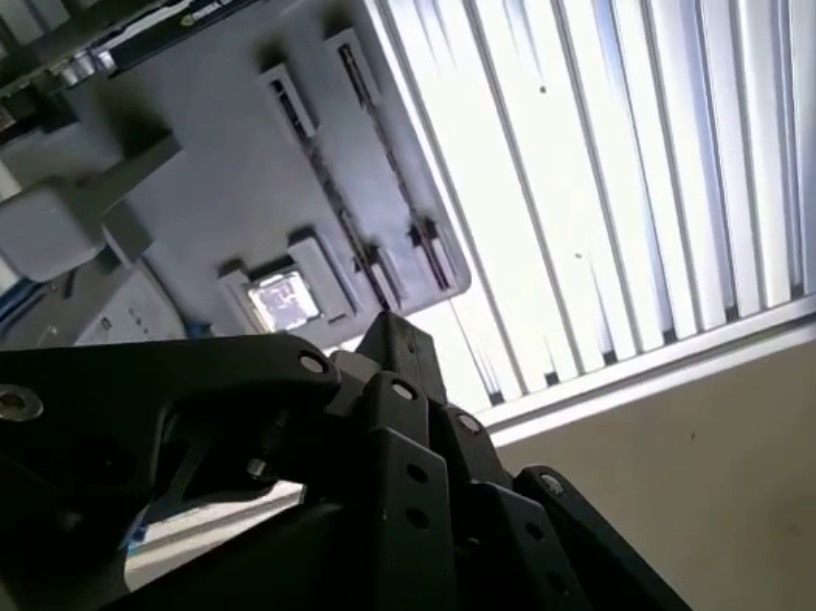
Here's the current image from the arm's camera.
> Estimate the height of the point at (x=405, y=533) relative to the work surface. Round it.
around 11 in
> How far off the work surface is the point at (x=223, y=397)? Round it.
around 10 in
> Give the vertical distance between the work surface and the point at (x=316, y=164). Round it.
around 0 in
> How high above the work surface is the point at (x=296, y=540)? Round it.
around 11 in
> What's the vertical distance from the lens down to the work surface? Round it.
around 13 in
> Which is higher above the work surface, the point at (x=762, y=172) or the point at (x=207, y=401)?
the point at (x=207, y=401)
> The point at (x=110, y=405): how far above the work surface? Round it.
around 11 in
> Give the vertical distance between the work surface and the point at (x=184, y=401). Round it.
around 11 in
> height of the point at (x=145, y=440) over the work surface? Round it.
around 11 in
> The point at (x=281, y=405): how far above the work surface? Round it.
around 10 in
